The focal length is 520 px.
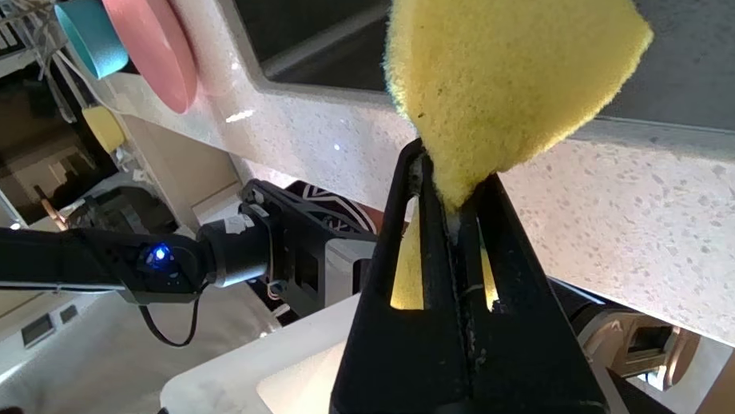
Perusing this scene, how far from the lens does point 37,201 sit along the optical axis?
1471mm

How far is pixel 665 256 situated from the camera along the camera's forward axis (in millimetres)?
237

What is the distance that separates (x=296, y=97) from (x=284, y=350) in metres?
0.215

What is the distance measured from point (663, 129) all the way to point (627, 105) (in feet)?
0.103

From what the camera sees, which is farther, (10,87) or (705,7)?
(10,87)

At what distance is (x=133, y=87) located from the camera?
972 mm

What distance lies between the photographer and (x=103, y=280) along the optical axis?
0.587 m

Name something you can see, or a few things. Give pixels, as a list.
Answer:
- sponge [505, 39]

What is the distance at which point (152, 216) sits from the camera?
4.907ft

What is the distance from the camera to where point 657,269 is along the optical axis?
246 mm

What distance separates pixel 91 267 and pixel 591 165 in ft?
1.774

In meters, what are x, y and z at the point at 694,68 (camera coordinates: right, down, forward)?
(0.167, -0.071, 0.250)

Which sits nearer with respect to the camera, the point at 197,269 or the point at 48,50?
the point at 197,269

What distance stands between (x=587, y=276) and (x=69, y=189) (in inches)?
61.54

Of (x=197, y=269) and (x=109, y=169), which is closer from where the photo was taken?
(x=197, y=269)

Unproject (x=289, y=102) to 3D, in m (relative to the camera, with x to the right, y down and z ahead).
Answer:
(-0.072, -0.096, 0.474)

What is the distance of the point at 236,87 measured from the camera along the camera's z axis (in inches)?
22.07

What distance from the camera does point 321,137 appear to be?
1.509 feet
